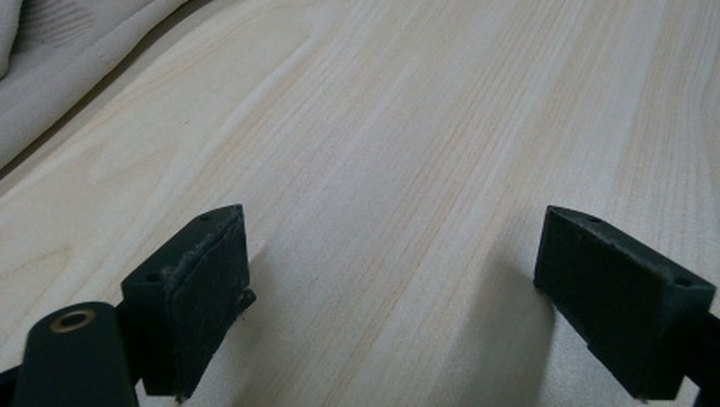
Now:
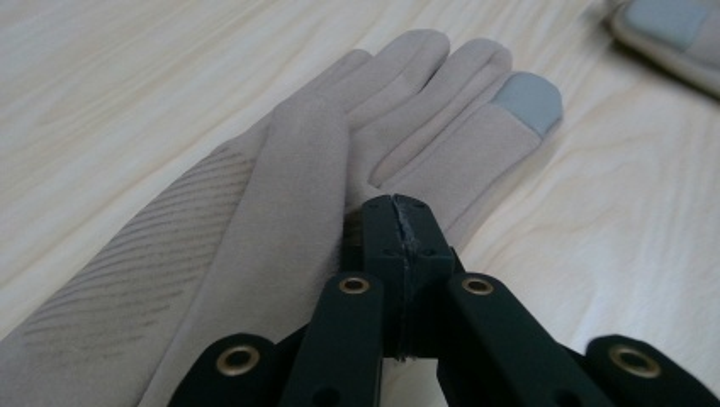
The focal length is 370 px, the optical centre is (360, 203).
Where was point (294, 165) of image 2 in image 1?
out of view
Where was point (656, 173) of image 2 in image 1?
out of view
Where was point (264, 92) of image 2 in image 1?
out of view
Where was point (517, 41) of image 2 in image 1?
out of view
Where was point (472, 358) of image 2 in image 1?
on the gripper
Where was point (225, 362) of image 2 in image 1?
on the gripper
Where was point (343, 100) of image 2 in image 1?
out of view
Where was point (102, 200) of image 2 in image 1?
out of view
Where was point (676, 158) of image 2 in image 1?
out of view
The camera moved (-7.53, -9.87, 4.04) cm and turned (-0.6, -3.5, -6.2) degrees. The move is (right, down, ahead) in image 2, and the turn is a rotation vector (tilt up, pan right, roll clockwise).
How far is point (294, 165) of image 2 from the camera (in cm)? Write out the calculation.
Match in image 1: out of view, so can't triangulate
Depth ≈ 10.6 cm
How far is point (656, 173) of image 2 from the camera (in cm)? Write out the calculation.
Match in image 1: out of view, so can't triangulate
Depth ≈ 13.1 cm
